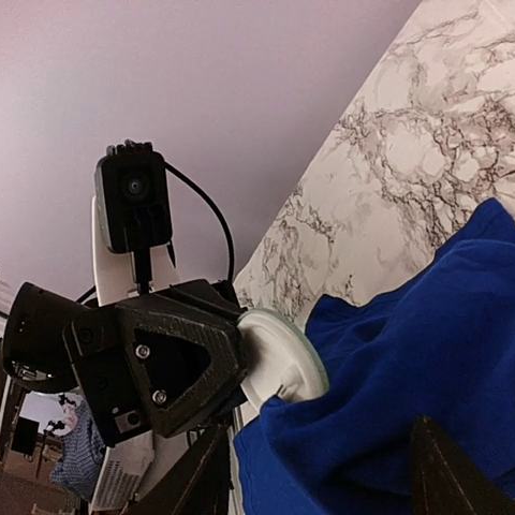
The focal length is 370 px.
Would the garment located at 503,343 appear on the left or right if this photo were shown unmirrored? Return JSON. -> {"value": "right"}
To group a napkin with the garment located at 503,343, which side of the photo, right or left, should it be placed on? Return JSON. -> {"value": "right"}
